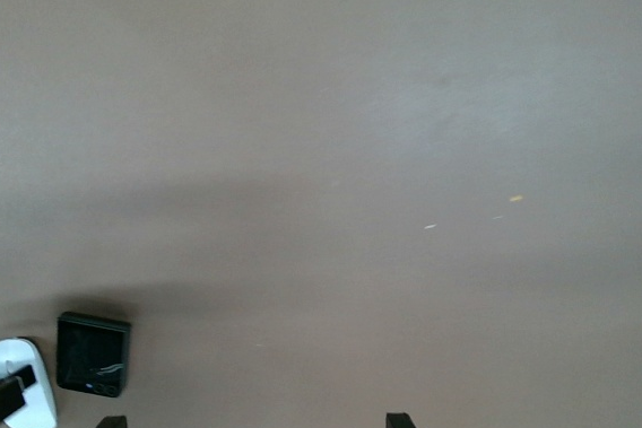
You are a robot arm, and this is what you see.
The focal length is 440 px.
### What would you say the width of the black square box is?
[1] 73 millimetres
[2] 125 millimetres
[1] 73 millimetres

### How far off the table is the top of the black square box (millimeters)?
16 millimetres

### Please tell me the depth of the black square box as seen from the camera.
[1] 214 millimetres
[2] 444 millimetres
[2] 444 millimetres

